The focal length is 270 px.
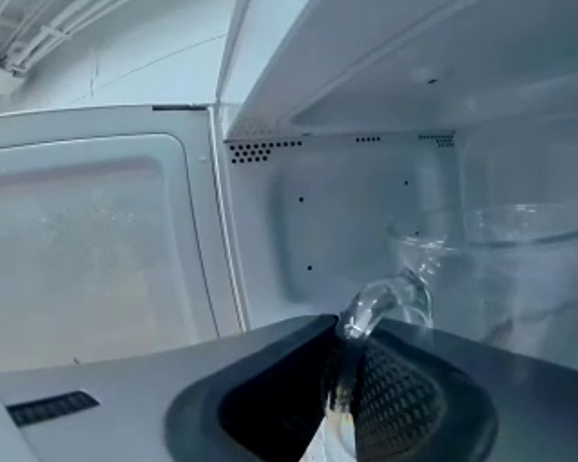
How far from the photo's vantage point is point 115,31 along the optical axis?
2271 mm

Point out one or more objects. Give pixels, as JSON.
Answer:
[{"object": "handle", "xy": [383, 305]}, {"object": "clear glass cup", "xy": [540, 261]}]

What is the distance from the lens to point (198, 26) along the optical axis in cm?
191.6

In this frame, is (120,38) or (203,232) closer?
(203,232)

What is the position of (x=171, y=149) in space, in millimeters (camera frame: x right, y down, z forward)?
(-91, -59, 200)

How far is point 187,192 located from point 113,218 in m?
0.058

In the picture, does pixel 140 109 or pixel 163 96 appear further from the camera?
pixel 163 96

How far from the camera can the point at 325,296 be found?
272 millimetres

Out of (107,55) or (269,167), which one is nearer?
(269,167)

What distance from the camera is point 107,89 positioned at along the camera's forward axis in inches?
95.30

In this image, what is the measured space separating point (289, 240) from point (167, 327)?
12.5 centimetres

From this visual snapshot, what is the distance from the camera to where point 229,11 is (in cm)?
179.2

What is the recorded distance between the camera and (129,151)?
18.7 centimetres

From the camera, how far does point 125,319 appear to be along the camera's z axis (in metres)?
0.204

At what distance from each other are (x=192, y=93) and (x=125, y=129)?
2.237m

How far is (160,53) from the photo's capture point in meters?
2.102

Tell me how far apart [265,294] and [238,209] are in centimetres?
7.8

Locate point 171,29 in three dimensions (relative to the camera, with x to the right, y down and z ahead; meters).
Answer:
(-1.146, -1.734, 2.018)
